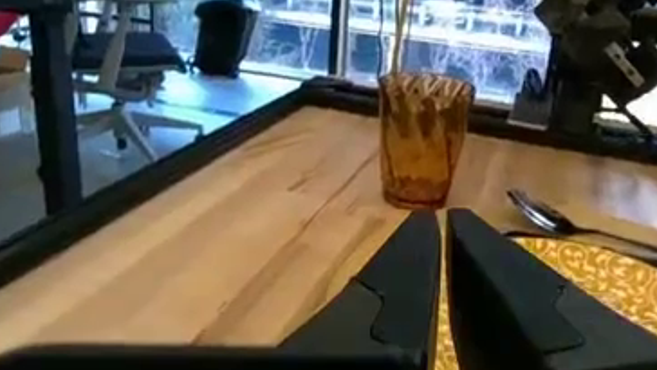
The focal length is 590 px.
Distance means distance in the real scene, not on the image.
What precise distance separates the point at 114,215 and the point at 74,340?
155mm

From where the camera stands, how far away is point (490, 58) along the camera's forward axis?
2.88m

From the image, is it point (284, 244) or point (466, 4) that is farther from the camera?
point (466, 4)

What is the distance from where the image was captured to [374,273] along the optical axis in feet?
0.25

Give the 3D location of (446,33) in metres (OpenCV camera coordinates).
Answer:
(0.614, -0.786, 2.935)

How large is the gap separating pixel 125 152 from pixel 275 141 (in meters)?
1.78

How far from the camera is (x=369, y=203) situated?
54.2 cm

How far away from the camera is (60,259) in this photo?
0.45 m

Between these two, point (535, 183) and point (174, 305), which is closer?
point (174, 305)

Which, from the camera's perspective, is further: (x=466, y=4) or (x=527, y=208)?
(x=466, y=4)

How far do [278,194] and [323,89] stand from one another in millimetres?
312

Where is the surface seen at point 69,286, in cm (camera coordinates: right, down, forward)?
(-17.4, 6.7, 42.3)

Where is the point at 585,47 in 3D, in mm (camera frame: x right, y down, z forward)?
(246, -131, 529)

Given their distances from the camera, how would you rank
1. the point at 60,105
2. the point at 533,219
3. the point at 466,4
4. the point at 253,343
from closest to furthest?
the point at 253,343, the point at 533,219, the point at 60,105, the point at 466,4

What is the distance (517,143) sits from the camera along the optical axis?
0.70 metres

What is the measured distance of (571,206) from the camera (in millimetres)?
544

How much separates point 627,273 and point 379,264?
404 millimetres

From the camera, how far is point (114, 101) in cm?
229.2

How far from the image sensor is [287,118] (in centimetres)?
75.5

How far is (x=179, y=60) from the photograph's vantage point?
96.31 inches

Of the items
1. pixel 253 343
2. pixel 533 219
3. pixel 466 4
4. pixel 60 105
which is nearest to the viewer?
pixel 253 343

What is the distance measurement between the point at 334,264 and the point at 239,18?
2891mm

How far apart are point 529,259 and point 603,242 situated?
456 mm
